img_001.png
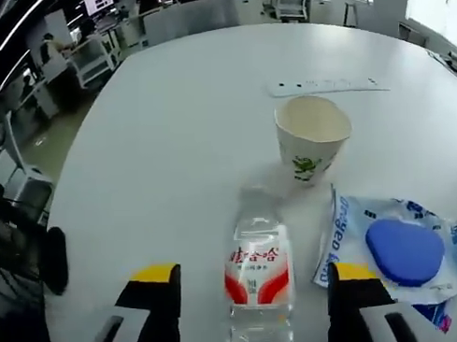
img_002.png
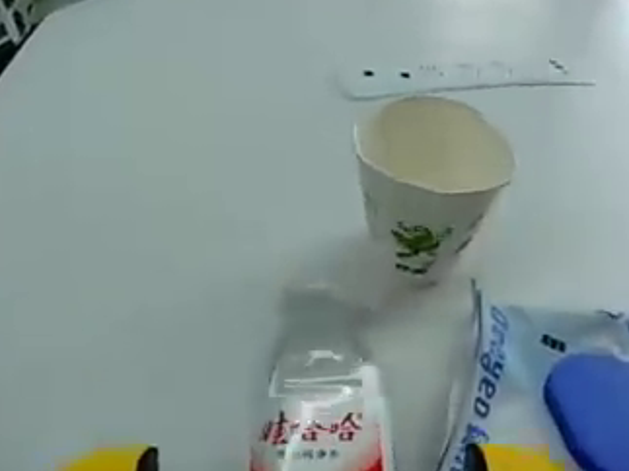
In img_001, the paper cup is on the right.
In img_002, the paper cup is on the right.
